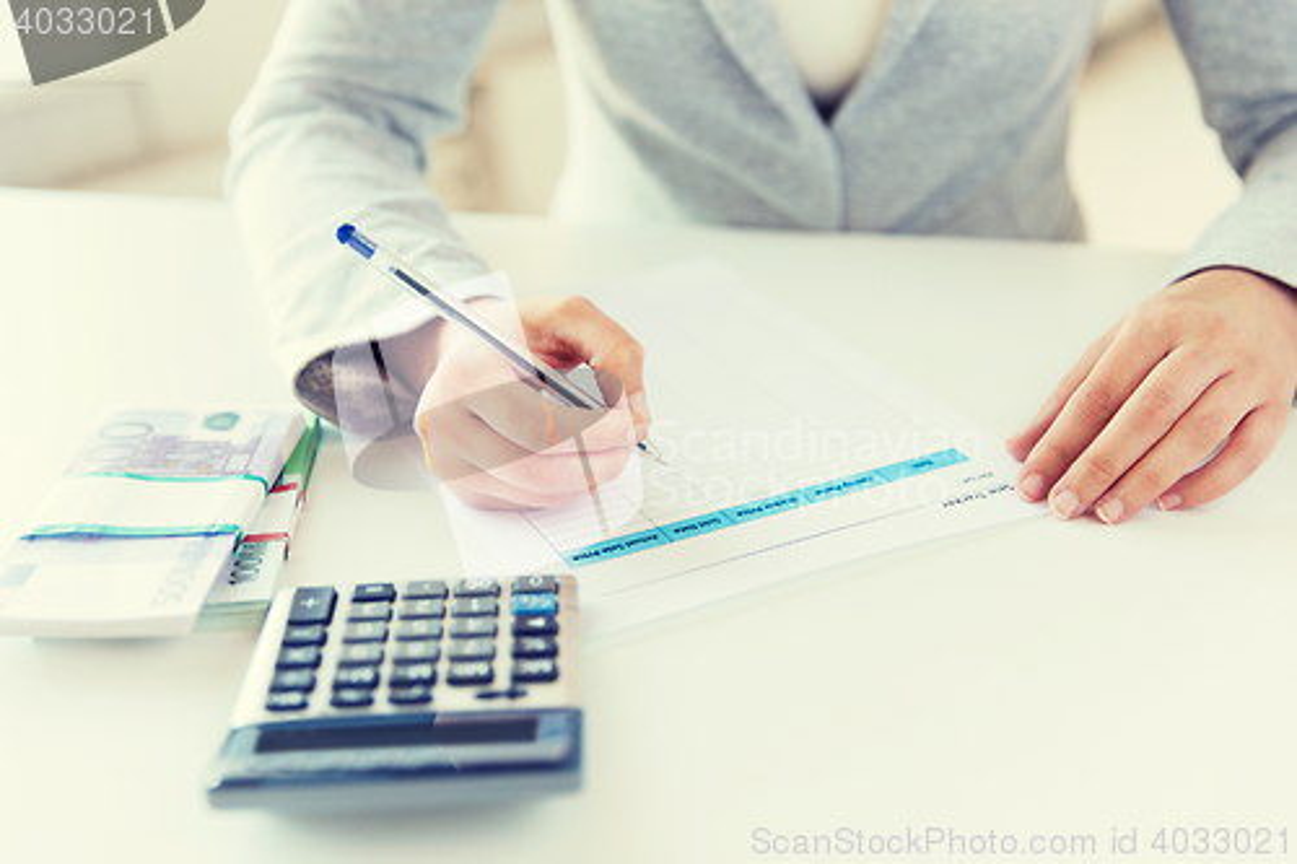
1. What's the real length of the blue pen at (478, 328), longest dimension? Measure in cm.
13.9
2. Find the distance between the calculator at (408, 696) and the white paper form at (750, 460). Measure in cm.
18.2
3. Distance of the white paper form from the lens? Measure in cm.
49.9
